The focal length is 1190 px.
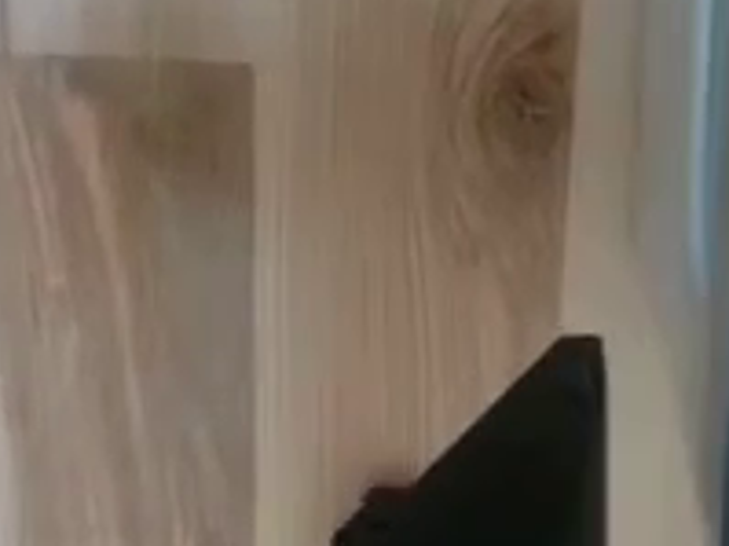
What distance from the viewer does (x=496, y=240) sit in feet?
0.561

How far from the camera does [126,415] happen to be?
18.1cm

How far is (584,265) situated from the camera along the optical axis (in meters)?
0.172

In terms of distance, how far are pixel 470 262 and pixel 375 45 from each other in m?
0.034

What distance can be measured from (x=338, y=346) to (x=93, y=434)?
0.124ft

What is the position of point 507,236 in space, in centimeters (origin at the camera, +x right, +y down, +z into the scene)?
(2.1, -0.5, 17.1)

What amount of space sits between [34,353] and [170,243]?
0.083 feet

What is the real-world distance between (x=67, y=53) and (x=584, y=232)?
0.075 metres

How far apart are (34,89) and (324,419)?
6.2 cm

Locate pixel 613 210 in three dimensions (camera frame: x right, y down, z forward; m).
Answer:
(0.036, -0.009, 0.169)

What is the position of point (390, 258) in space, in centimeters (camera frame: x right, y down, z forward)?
(0.4, -0.2, 17.2)

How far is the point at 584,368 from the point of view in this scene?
0.318ft

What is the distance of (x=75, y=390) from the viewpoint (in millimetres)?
180

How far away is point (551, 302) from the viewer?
0.174 m

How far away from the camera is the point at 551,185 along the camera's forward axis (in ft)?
0.552

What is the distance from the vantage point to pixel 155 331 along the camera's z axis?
6.98 inches

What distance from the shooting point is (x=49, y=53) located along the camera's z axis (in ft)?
0.541
